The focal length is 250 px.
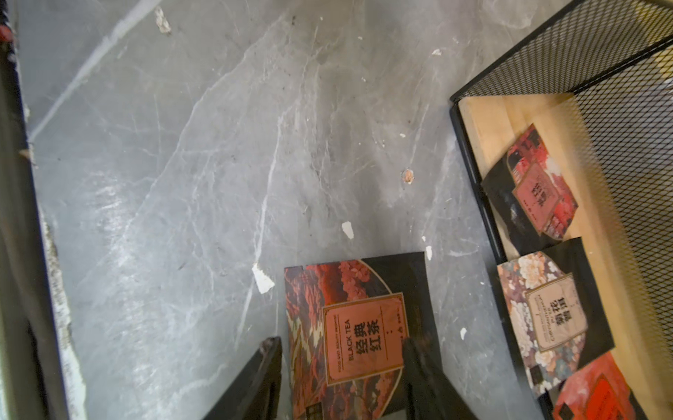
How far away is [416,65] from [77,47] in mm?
208

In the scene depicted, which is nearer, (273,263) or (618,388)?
(273,263)

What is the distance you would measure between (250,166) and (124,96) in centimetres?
6.7

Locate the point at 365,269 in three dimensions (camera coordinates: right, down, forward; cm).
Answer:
(1.7, 3.3, 14.9)

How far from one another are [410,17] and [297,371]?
0.25m

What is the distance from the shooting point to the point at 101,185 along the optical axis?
0.11 meters

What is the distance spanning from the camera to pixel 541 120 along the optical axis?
222mm

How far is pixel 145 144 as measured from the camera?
0.12 meters

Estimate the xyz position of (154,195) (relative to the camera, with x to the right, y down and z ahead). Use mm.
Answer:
(-87, -6, 120)

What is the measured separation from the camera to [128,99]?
0.12 meters

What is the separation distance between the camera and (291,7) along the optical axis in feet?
0.55

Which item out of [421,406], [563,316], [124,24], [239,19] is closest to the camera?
[421,406]

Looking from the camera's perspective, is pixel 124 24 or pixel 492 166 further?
pixel 492 166

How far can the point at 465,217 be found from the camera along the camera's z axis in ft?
0.61

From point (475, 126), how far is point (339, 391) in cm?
19.2

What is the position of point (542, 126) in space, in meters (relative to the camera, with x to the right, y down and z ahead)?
(0.184, -0.070, 0.220)

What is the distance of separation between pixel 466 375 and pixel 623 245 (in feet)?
0.68

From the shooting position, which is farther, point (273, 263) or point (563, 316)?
point (563, 316)

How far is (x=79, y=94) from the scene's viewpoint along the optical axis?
0.12m

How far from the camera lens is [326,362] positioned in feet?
0.43

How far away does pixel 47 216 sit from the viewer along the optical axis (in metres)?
0.10

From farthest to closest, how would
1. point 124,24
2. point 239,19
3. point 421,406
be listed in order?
point 239,19 > point 124,24 > point 421,406

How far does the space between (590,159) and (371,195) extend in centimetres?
24.0
